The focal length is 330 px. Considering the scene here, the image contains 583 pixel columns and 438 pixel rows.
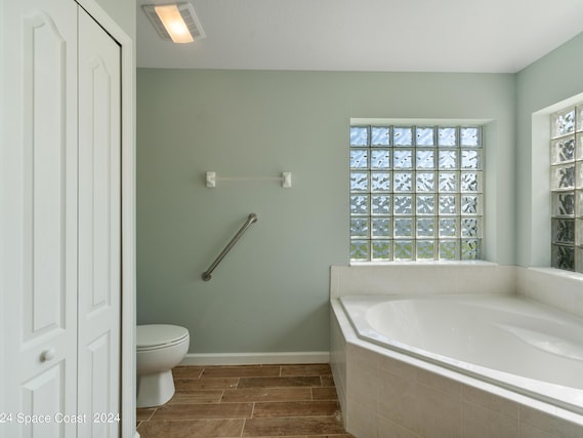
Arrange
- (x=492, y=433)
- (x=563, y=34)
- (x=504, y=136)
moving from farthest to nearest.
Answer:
(x=504, y=136)
(x=563, y=34)
(x=492, y=433)

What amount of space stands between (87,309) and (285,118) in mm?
1778

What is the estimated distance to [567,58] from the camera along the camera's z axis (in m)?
2.02

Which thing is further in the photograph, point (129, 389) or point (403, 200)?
point (403, 200)

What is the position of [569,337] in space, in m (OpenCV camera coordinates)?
(1.59, 0.68, 1.83)

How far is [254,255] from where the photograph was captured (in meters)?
2.49

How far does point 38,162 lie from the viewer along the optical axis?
1035 mm

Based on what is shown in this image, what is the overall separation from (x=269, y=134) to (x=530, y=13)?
1.71 m

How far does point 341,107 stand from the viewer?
2480 millimetres

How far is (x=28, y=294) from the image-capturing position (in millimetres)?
1009

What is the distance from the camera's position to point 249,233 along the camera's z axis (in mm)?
2486

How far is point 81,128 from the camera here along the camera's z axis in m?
1.23

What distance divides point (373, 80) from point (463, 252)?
5.12 feet

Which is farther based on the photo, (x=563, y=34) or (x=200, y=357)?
(x=200, y=357)

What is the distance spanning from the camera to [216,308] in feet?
8.22

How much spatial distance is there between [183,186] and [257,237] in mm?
663

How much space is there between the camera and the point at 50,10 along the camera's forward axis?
3.53ft

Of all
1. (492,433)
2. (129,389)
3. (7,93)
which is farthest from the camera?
(129,389)

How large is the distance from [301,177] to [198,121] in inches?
34.3

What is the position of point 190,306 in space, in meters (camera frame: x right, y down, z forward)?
(-0.76, 0.65, 2.50)

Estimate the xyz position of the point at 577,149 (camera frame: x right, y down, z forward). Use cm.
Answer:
(191, -47, 214)

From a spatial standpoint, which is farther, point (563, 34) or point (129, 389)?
point (563, 34)

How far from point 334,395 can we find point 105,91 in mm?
2026
